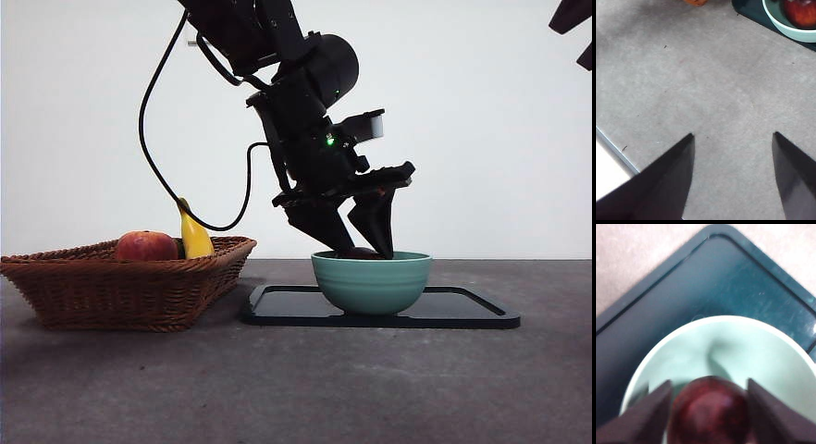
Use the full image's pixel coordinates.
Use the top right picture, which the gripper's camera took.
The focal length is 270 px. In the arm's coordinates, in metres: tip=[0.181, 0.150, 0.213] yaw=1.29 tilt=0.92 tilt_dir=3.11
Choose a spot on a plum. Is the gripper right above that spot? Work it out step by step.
Plum: pixel (807, 10)
Spot straight below the gripper: (788, 190)
Error right in the image: about 0.047 m
Error up in the image: about 0.182 m
Image right, in the arm's axes = (cos(yaw), sin(yaw)) = (cos(1.29), sin(1.29)) = (0.277, 0.961)
Image up, in the arm's axes = (-sin(yaw), cos(yaw)) = (-0.961, 0.277)
Move = error right * image right + error up * image up = 0.047 * (0.277, 0.961) + 0.182 * (-0.961, 0.277) = (-0.162, 0.096) m
New position = tip + move = (0.181, 0.150) + (-0.162, 0.096) = (0.019, 0.246) m
Length of the move = sqrt((-0.162)^2 + 0.096^2) = 0.188 m
Lined up (within 0.02 m)? 0.188 >= 0.02, so no
